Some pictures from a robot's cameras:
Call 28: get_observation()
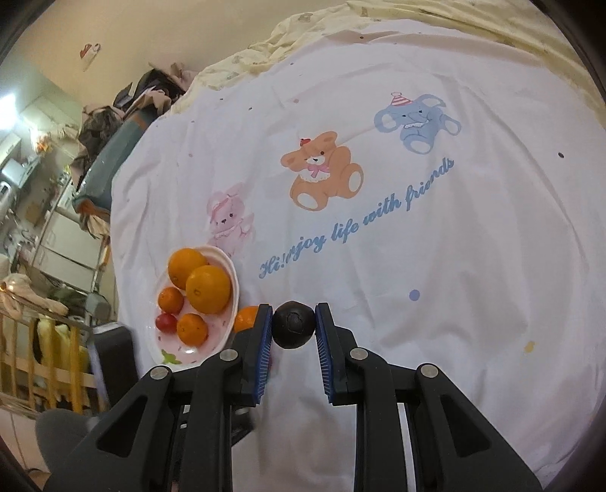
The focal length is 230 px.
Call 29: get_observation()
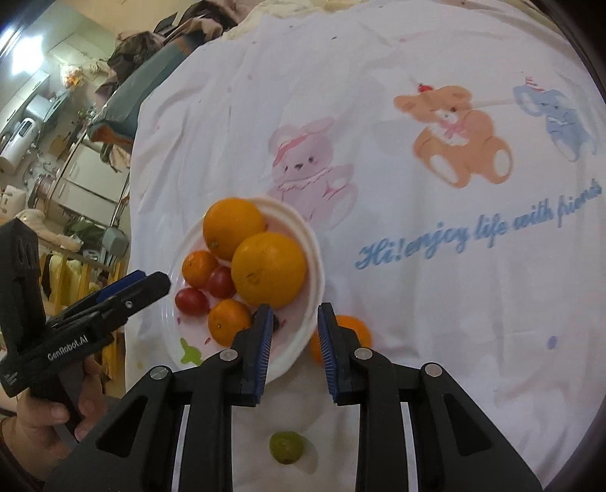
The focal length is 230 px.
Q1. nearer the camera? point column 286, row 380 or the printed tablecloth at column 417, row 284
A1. It looks like the printed tablecloth at column 417, row 284 is nearer.

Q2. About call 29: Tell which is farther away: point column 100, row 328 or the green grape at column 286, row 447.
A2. The green grape at column 286, row 447 is deeper.

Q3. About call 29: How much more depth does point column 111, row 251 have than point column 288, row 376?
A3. 125.0 centimetres.

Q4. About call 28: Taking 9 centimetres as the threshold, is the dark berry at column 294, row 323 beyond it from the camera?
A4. Yep.

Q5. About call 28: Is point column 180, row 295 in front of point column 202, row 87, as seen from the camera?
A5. Yep.

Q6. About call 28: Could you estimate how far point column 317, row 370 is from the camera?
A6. That's 20.7 centimetres.

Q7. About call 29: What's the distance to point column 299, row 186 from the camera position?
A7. 22.8 centimetres from the camera.

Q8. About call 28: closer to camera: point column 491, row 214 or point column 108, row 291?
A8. The nearer one is point column 491, row 214.

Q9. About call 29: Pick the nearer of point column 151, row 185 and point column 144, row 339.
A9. Point column 144, row 339 is nearer.

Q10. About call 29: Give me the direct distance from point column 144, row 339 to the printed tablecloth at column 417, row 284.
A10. Approximately 31.1 centimetres.

